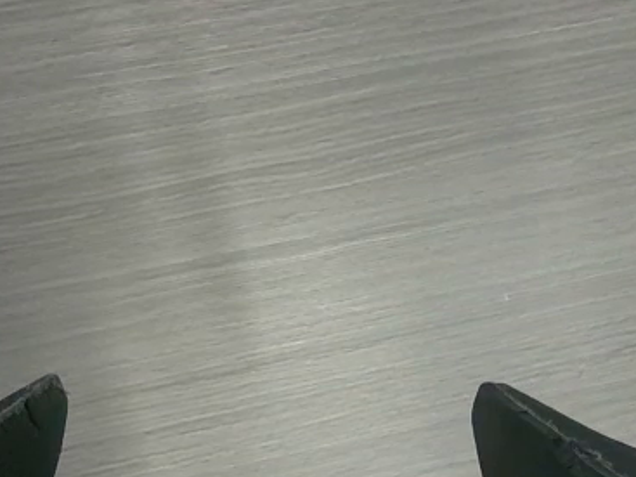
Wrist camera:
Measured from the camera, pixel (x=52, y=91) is 0.387 meters away.
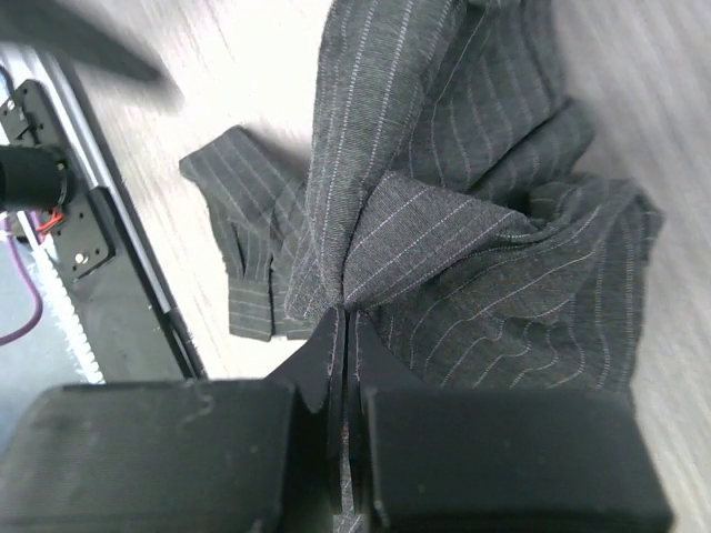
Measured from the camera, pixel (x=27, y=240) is 0.473 meters away.
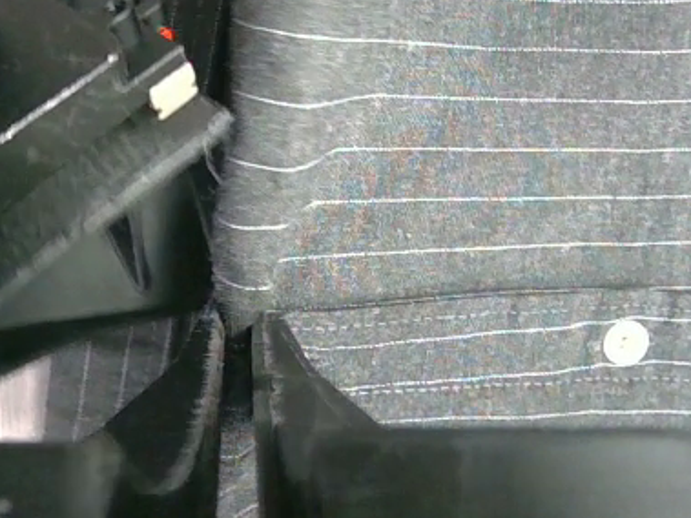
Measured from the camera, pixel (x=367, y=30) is 0.174 meters away.
